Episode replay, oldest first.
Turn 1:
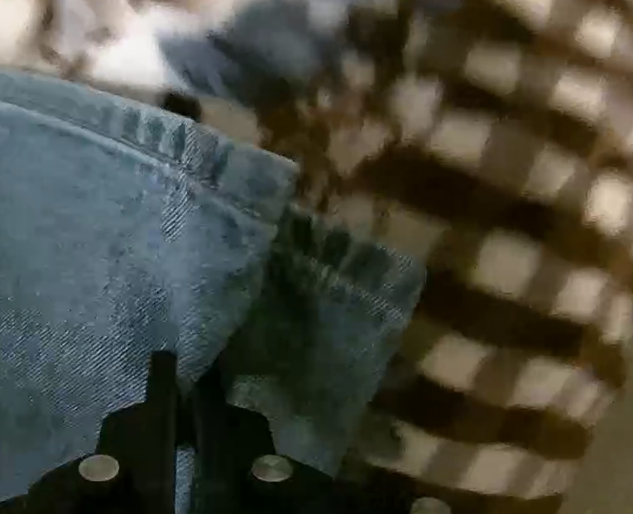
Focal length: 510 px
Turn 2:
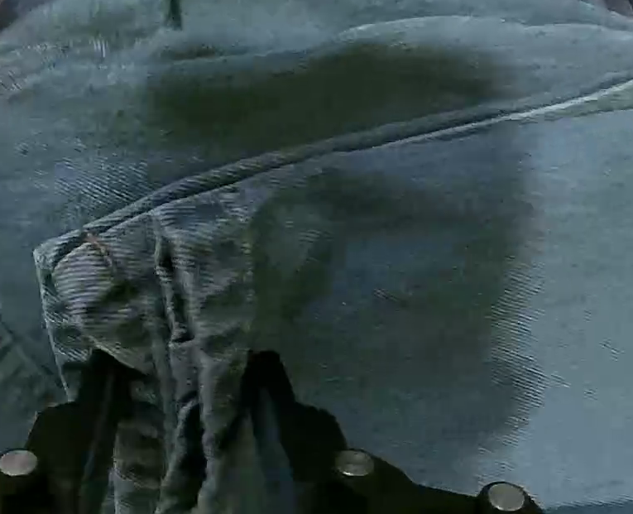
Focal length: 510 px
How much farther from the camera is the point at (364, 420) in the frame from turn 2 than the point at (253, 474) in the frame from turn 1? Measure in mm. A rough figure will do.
55 millimetres.
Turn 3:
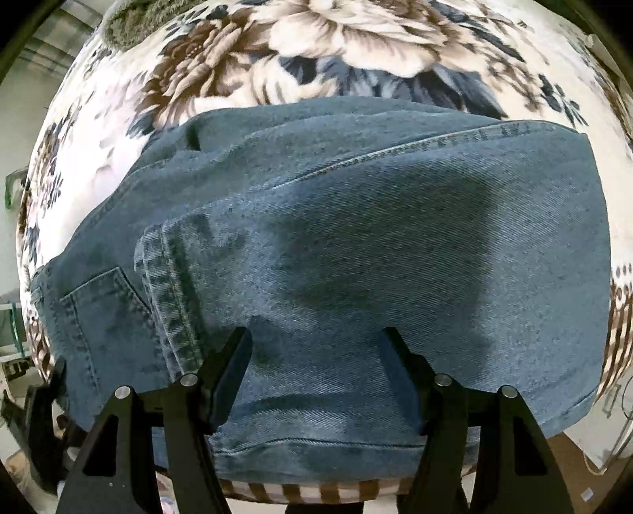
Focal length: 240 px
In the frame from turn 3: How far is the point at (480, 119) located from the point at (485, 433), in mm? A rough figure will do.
194 millimetres.
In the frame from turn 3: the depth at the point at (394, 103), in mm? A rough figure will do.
146 millimetres.
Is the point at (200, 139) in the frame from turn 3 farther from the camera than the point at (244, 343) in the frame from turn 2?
Yes.
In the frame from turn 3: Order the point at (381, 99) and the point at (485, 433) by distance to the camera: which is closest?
The point at (485, 433).
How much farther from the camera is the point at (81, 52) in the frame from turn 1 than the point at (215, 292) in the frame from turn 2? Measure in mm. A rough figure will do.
45 millimetres.
